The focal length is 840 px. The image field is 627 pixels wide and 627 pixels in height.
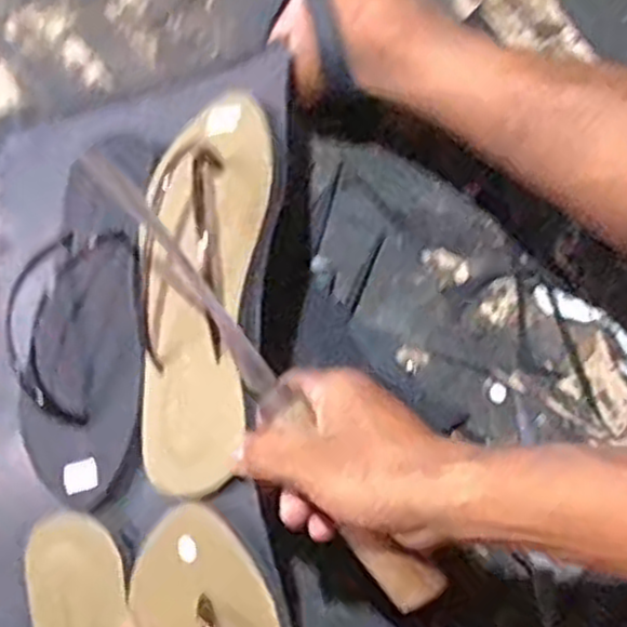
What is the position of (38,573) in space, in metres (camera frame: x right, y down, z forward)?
(-0.167, 0.158, 0.509)

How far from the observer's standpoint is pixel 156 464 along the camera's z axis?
484 mm

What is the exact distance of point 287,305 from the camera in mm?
604

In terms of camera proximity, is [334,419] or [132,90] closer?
[334,419]

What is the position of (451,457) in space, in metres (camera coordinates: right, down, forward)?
(0.066, 0.069, 0.397)

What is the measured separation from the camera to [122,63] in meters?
0.656

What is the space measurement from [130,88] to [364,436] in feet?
1.212

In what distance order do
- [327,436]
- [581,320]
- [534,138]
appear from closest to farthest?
[327,436] → [534,138] → [581,320]

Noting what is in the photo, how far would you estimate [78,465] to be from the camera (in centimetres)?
51.7

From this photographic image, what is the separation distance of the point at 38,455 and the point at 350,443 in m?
0.227

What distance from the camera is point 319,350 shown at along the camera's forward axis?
0.597m

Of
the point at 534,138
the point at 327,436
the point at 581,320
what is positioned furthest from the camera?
the point at 581,320

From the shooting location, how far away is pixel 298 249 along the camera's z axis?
61.7 centimetres

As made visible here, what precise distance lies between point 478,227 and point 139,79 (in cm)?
28.1

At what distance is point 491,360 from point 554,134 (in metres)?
0.173

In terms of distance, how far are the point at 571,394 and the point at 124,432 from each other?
311 millimetres

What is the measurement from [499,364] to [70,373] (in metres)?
0.296

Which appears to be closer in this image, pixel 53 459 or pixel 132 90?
pixel 53 459

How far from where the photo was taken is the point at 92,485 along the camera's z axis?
512 mm

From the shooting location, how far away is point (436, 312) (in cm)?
61.2

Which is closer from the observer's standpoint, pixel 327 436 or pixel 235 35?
pixel 327 436

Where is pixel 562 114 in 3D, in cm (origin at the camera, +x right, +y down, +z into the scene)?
(14.9, -11.9, 49.9)

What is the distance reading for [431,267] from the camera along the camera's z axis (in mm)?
617
